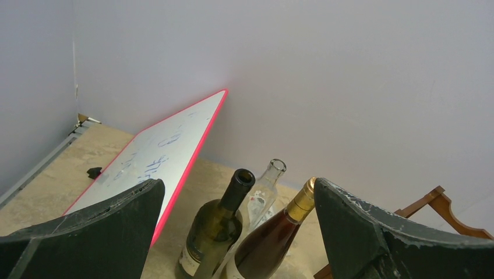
> Determine whether the gold-foiled bottle at (x=254, y=263) is within 730 mm of the end-effector fingertips.
yes
> Please estimate how far the whiteboard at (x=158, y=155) lies ahead of the gripper tips along its pointing axis. Answer in mm. Roughly is fine.
Still 196 mm.
> How big is the sideways gap from the hand to the whiteboard, and which way in mm? Roughly is fine.
Looks like 153 mm to the left.
